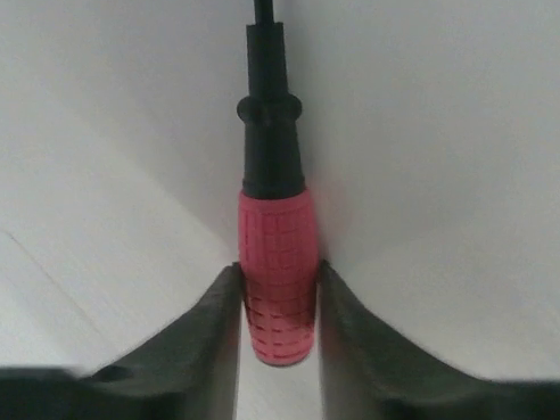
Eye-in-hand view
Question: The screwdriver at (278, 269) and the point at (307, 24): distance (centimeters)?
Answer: 6.4 centimeters

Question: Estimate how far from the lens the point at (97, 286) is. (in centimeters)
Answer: 20.6 centimeters

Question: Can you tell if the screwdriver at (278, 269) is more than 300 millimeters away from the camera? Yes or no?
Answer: no

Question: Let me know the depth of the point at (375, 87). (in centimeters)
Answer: 12.1 centimeters

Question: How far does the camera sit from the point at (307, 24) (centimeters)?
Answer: 12.1 centimeters

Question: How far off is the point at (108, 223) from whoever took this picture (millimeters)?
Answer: 185 millimeters

